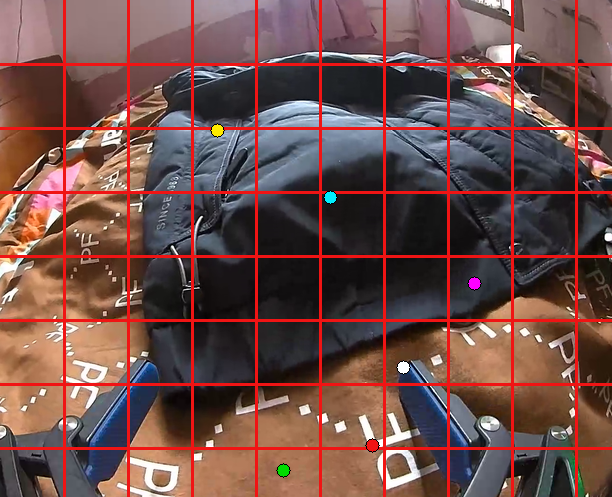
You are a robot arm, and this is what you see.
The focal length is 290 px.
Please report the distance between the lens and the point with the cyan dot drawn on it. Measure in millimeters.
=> 151
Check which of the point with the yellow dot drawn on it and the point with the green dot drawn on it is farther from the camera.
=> point with the yellow dot drawn on it
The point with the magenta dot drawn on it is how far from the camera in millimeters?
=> 132
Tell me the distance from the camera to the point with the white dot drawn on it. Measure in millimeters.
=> 102
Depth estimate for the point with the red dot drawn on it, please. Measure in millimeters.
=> 88
